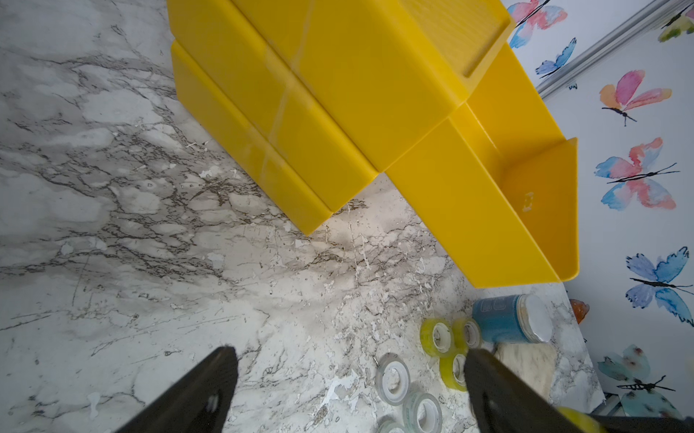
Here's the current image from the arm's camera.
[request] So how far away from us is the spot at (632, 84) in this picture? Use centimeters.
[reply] Approximately 56.1 cm.
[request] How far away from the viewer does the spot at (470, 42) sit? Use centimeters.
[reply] That's 15.2 cm.
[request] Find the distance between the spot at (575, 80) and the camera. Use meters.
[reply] About 0.649 m.
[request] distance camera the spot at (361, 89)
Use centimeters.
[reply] It's about 14.3 cm away.
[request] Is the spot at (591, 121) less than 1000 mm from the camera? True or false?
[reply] True
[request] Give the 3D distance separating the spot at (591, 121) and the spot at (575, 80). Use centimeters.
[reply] Around 11.8 cm, point to point.
